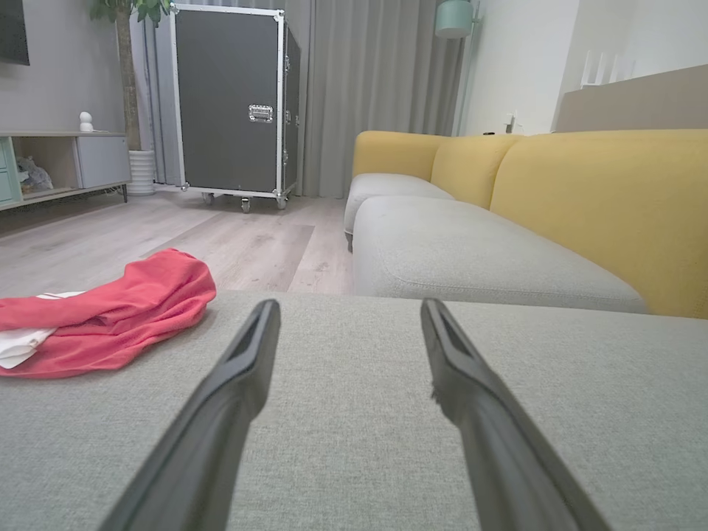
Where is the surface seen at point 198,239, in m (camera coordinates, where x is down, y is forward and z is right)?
(-0.143, 1.965, -0.850)

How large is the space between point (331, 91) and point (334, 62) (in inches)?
9.99

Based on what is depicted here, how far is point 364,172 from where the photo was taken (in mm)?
2930

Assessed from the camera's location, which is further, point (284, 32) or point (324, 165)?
point (324, 165)

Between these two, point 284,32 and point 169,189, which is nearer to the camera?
point 284,32

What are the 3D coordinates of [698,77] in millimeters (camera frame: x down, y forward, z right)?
(-558, 1046, 1014)

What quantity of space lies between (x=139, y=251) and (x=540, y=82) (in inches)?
88.29

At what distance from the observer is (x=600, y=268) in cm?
86.3

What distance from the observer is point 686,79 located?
42.62 inches

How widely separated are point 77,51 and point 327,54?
1.992m

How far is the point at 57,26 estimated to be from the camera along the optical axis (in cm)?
231.0

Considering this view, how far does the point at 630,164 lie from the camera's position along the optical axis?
0.887 m

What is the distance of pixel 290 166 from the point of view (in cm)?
302.5

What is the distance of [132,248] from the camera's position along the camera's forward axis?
68.19 inches

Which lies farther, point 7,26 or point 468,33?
point 468,33

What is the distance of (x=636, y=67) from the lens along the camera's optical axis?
1645mm

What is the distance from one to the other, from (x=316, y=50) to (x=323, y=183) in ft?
3.939

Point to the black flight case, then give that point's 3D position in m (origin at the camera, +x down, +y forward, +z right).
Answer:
(230, 103), at (-1.095, 2.455, -0.835)
